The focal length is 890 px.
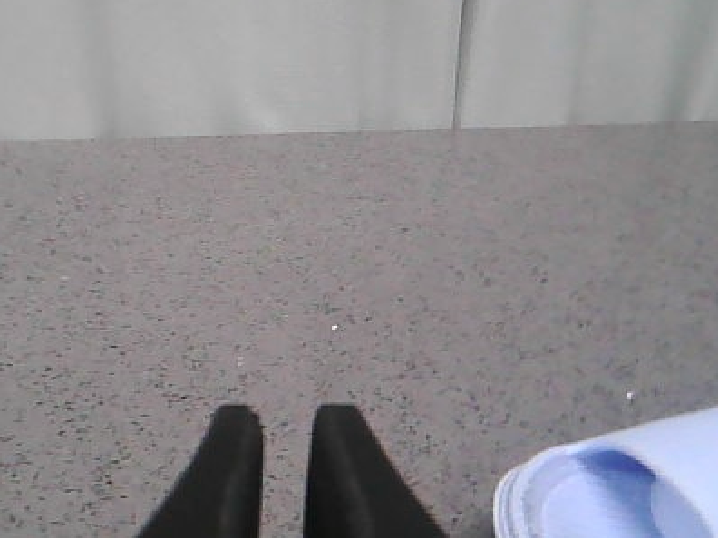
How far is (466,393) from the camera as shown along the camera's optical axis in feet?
1.251

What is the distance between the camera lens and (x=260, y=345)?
398 millimetres

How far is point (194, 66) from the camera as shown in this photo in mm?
591

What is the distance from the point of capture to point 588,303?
45.4cm

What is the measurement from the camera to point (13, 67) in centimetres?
54.7

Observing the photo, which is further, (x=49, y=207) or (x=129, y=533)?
(x=49, y=207)

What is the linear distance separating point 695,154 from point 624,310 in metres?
0.244

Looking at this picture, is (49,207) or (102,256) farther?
(49,207)

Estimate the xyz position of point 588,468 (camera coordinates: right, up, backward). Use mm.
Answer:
(75, -65, -308)

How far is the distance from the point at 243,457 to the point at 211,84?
0.530 m

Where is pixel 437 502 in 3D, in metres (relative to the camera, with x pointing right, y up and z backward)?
(0.027, -0.082, -0.325)

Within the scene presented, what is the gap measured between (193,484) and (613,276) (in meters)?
0.418

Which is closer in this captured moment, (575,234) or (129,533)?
(129,533)

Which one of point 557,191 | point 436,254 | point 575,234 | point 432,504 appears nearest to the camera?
point 432,504

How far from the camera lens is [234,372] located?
0.379m

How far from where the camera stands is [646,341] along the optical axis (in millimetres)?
428

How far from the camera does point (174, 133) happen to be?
60.6 cm

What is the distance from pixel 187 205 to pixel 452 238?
0.152m

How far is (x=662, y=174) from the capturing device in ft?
1.993

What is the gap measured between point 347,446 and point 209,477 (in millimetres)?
17

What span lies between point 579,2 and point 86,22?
0.342 metres

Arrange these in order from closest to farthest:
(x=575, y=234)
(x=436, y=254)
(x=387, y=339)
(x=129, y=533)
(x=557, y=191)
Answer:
(x=129, y=533), (x=387, y=339), (x=436, y=254), (x=575, y=234), (x=557, y=191)

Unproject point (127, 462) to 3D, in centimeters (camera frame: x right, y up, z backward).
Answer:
(-8.4, -7.1, -32.6)
